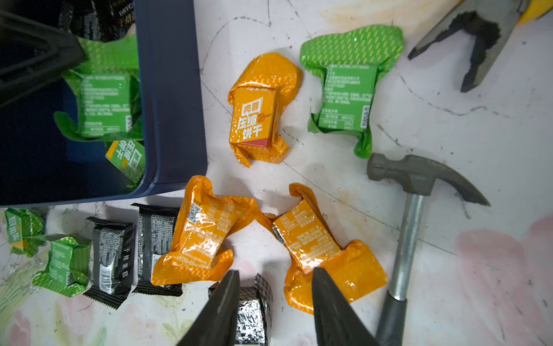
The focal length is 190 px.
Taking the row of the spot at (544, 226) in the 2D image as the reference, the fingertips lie below it.
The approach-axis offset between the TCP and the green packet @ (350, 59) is 3.6 inches.
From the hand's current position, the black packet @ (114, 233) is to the left.
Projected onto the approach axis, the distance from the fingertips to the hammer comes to 1.8 inches.
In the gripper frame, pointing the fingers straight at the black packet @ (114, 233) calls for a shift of 6.2 inches to the left and 1.9 inches down.
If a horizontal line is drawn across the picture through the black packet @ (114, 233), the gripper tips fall below it.
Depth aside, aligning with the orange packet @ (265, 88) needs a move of 0.3 inches to the left and 2.9 inches up.
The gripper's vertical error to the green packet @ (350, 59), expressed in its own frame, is 3.6 inches up.
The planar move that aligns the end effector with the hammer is 3.5 inches to the right and 1.3 inches up.
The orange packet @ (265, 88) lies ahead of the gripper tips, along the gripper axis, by 3.8 inches.
